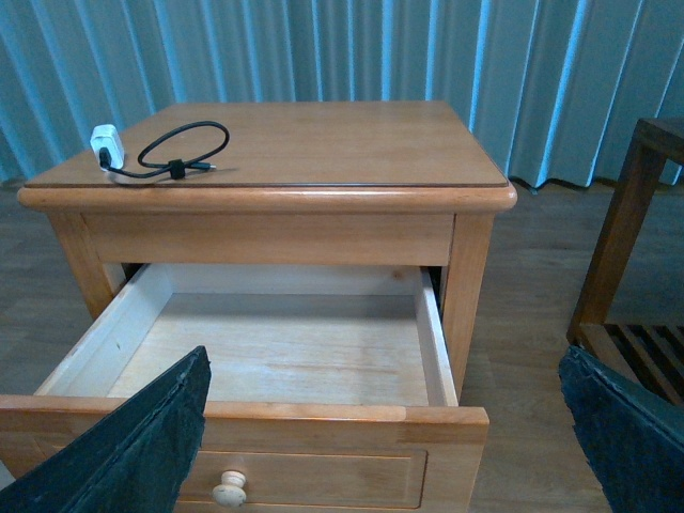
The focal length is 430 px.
(1) What distance separates the surface at column 528, row 105 from the camera?
a. 148.9 cm b. 261.2 cm c. 48.4 cm d. 84.8 cm
Solution: a
(2) For the surface at column 442, row 473 and the surface at column 125, row 265, whose distance to the camera is larger?
a. the surface at column 442, row 473 b. the surface at column 125, row 265
Solution: b
(3) quick check: the surface at column 140, row 27 or the surface at column 44, row 486 closer to cam?
a. the surface at column 44, row 486 b. the surface at column 140, row 27
Solution: a
(4) So how far away from us is the surface at column 134, row 243 in this picture?
a. 44.1 cm b. 71.8 cm c. 116.9 cm d. 27.1 cm
Solution: a
(5) Find the distance between the surface at column 146, row 309 and the camera.
a. 92.6 cm b. 165.3 cm c. 29.0 cm d. 51.9 cm
Solution: d
